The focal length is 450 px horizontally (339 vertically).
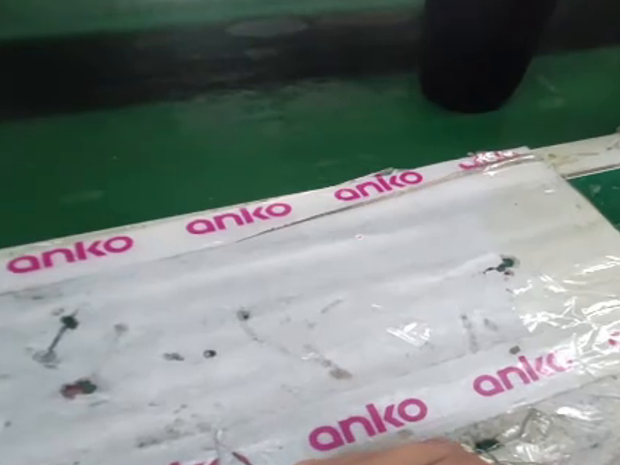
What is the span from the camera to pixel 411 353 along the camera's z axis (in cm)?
23.7

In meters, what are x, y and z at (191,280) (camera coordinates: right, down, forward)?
(-0.065, 0.039, 0.278)

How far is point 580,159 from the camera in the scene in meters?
0.34

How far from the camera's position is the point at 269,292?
0.27 meters

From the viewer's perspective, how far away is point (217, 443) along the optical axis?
0.22 metres

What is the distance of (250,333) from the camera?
25.2 cm

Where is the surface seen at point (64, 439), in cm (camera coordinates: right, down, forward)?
(-11.8, 13.3, 22.6)

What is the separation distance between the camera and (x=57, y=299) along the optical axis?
278mm

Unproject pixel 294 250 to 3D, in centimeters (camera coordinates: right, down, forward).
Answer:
(-0.8, 1.6, 28.6)

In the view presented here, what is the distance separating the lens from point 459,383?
0.741ft

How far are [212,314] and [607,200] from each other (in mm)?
293

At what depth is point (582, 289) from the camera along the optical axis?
259 mm

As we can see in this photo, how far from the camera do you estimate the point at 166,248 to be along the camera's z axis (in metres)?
0.30
